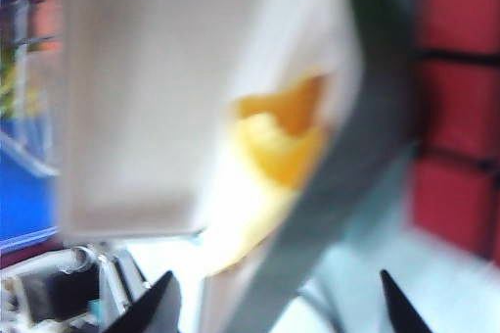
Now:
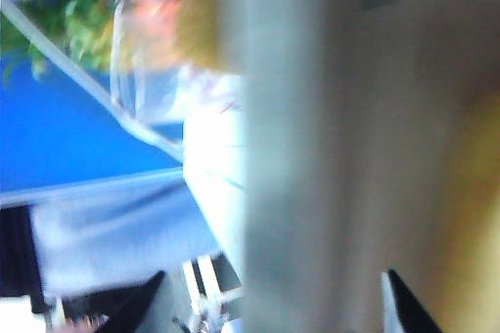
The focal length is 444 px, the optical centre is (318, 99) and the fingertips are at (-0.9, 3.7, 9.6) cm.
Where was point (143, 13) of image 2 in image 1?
[46, 52]
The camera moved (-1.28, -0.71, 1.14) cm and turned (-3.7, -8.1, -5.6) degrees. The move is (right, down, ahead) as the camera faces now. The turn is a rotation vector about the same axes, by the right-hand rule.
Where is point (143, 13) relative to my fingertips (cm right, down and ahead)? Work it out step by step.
In image 1: (46, 52)
Lens distortion: small, but the shift is too small to rely on once the turn is undone
Depth by eye ≈ 31.2 cm
Right of the camera = (x - centre x) × depth / focal length = (143 - 318) × 31.2 / 444 = -12.3 cm
Down from the camera = (y - centre y) × depth / focal length = (13 - 99) × 31.2 / 444 = -6.0 cm
Offset = (right, down, depth) - fingertips = (-12.3, -6.0, 31.2) - (-0.9, 3.7, 9.6) = (-11.4, -9.7, 21.6) cm
Would closing now pinch that exact spot? no
